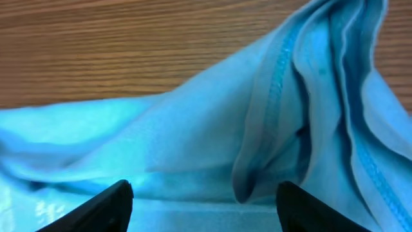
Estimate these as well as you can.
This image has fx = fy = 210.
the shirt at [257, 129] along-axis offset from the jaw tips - 30 mm
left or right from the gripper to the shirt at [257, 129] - right
